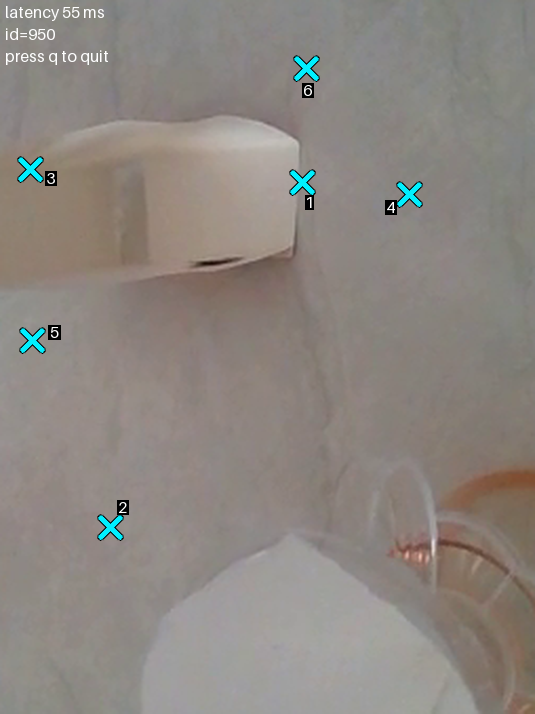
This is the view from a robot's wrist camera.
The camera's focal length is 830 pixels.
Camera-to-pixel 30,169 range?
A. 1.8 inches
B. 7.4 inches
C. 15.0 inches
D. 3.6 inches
C.
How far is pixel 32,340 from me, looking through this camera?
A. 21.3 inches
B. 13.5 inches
A.
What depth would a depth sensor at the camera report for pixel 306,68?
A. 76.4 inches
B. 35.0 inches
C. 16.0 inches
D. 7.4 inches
C.
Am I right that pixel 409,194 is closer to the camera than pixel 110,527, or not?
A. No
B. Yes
B.
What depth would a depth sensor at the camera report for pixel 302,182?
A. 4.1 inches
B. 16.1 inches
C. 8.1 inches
B.
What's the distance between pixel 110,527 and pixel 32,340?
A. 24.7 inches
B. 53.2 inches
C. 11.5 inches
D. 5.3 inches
D.
